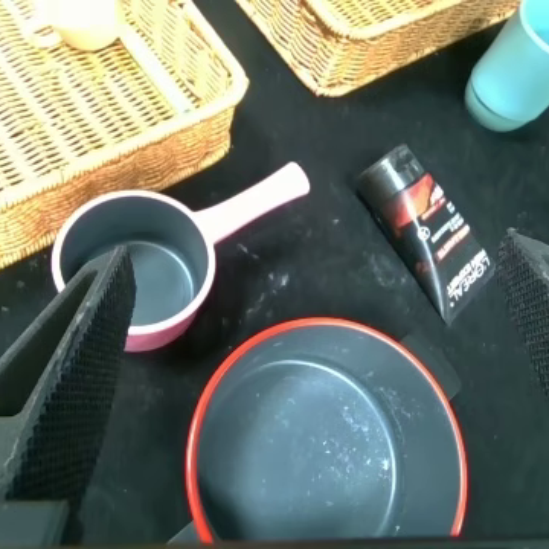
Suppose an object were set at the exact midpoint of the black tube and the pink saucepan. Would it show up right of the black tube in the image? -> no
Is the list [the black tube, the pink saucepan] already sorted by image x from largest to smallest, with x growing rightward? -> yes
